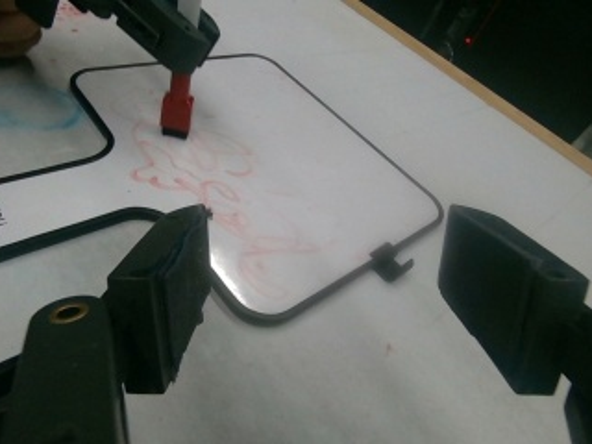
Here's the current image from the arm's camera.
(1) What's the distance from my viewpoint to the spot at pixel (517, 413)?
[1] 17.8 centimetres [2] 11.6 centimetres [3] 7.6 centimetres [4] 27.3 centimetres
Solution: 1
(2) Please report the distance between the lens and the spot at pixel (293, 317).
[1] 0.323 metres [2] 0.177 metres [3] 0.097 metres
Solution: 2
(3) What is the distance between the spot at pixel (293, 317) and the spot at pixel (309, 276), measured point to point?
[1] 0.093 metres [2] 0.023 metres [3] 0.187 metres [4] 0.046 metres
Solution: 2
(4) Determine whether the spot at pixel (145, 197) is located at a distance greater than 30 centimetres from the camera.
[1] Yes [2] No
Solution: 2
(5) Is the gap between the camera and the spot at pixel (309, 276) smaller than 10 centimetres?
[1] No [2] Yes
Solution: 1
